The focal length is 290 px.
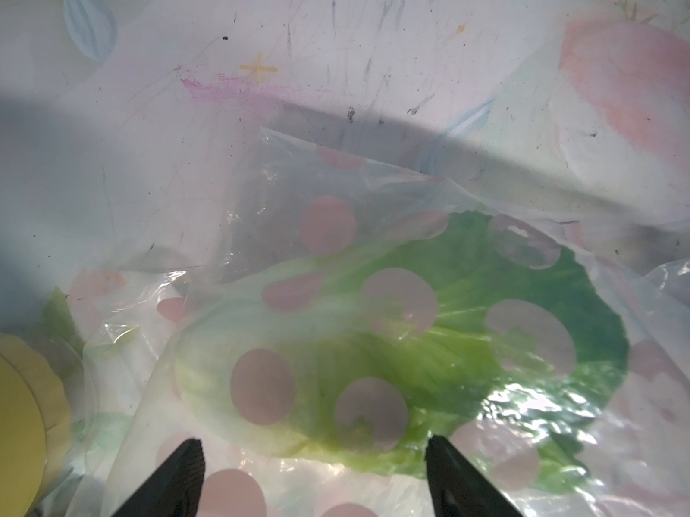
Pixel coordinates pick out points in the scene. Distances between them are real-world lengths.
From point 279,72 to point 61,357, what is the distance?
8.42 inches

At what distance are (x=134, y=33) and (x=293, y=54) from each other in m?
0.099

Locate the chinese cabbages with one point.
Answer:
(424, 341)

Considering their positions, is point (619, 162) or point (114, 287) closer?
point (114, 287)

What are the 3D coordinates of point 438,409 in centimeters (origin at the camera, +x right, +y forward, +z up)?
(3.2, 10.3, -5.0)

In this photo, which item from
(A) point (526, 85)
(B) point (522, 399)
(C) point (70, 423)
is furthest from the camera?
(A) point (526, 85)

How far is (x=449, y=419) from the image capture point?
10.3cm

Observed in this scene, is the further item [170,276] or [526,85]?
[526,85]

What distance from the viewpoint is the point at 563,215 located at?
22.0 cm

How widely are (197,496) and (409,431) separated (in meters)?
0.070

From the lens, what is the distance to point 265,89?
0.189 m

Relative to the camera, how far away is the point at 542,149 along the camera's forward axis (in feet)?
0.716

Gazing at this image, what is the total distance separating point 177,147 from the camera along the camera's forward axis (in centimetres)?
17.9

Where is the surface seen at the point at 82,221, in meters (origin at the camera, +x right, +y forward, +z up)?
(-0.167, 0.168, 0.022)

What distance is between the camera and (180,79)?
18.0 cm

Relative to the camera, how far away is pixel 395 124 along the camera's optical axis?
202mm

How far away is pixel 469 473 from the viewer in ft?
0.243

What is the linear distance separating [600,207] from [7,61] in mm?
395
